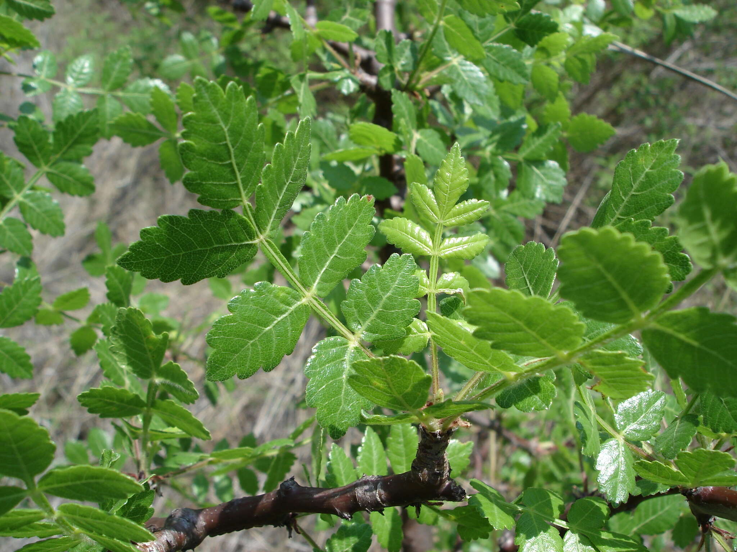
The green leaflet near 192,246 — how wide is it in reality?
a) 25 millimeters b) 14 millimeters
b
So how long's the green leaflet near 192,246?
27 millimeters.
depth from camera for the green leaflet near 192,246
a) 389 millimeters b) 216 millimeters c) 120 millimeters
c
